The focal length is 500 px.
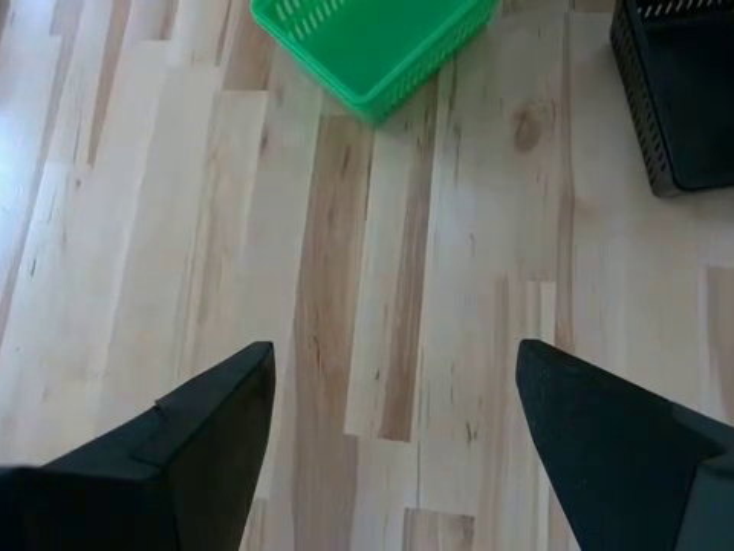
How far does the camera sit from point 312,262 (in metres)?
0.355

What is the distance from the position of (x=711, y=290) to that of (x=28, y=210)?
1.651ft

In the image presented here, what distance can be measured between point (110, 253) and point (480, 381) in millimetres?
288

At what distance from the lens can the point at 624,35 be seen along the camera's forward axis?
0.334 m

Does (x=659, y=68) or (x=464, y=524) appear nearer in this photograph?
(x=464, y=524)

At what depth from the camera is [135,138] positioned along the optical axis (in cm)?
39.2

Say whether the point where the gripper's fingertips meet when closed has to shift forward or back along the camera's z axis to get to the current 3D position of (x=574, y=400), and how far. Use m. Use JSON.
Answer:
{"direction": "back", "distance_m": 0.025}

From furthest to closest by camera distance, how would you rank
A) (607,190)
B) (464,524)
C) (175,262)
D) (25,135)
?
(25,135) → (175,262) → (607,190) → (464,524)

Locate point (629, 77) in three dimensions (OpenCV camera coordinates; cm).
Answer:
(18.0, -13.6, 34.0)

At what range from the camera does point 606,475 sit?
77 millimetres

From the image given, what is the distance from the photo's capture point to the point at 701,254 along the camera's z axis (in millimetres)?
327

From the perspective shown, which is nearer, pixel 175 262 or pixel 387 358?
pixel 387 358

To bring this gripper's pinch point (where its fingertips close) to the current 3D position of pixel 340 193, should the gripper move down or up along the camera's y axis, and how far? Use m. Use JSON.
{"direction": "up", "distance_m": 0.080}

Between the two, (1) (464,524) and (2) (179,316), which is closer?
(1) (464,524)

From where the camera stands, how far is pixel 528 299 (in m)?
0.334

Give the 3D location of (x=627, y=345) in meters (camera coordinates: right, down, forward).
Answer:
(0.168, 0.045, 0.321)

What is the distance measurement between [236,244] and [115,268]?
96mm

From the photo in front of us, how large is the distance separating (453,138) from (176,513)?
1.120 ft

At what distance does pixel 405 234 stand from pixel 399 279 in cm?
3.2

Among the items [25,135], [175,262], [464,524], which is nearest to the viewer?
[464,524]

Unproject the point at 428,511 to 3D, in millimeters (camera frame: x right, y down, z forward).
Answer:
(39, 150, 312)

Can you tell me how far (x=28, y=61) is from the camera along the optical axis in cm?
41.9

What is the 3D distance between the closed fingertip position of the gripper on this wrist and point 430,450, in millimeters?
232

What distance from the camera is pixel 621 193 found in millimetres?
341

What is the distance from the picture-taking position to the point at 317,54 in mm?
388

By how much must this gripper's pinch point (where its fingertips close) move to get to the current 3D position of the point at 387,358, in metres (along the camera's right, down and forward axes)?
(0.006, 0.036, 0.225)

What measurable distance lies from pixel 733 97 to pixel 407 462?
33.7 centimetres
